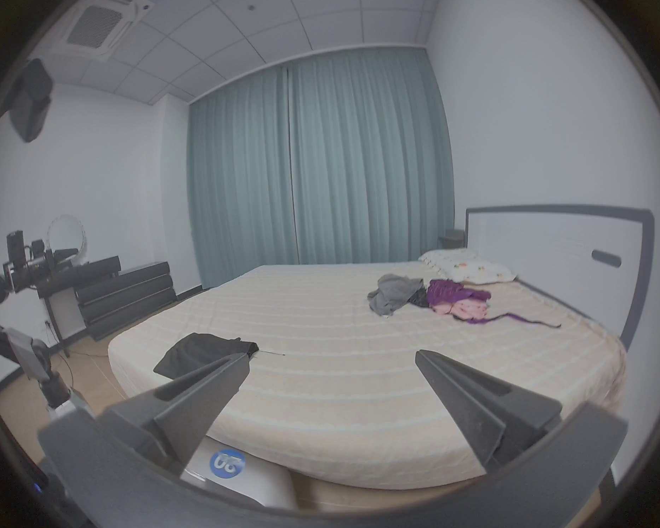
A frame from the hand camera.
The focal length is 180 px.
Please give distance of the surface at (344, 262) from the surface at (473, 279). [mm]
About 1287mm.
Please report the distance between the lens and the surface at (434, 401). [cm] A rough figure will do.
About 30cm.
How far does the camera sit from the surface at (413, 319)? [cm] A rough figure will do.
About 65cm.
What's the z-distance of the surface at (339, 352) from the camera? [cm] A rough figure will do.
About 51cm.
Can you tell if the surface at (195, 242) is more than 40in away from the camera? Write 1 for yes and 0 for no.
1
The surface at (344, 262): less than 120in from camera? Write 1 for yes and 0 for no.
1
